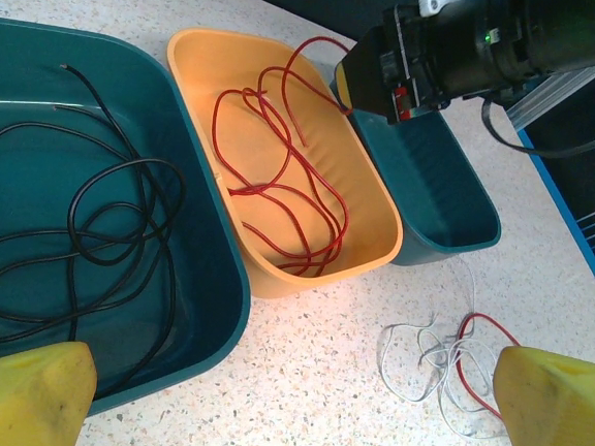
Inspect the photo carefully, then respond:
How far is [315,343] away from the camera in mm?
327

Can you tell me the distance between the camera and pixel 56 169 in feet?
0.918

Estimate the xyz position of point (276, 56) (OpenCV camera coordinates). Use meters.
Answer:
(-0.021, -0.167, 0.400)

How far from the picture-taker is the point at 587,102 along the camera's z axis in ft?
2.520

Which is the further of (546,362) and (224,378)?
(224,378)

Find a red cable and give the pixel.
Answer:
[477,314]

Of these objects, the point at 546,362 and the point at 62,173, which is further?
the point at 62,173

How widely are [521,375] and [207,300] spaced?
0.216m

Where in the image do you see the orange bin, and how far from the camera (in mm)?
(384, 225), 360 mm

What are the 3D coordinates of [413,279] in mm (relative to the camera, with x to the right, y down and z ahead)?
(122, 59, 428)

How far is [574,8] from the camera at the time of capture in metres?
0.184

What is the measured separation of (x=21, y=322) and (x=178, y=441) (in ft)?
0.381

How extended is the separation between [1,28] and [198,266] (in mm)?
196

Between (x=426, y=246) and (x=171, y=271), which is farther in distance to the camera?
(x=426, y=246)

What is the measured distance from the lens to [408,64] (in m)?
0.239

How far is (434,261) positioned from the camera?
1.397 feet

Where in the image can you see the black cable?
(91, 220)

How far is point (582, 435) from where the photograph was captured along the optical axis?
0.225ft

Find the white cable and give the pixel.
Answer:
[427,354]

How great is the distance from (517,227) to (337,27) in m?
0.409

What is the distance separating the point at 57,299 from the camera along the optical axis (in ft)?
0.793
